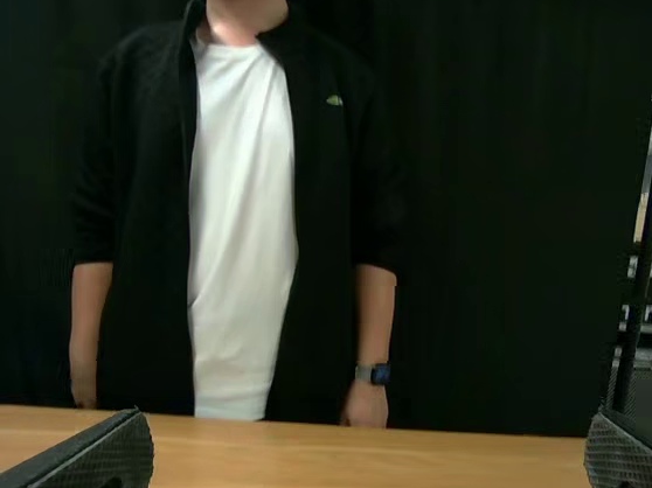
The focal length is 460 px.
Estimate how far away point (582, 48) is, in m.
0.827
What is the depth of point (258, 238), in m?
0.663
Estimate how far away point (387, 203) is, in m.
0.729
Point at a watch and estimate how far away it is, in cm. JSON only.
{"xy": [375, 375], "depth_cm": 73.4}
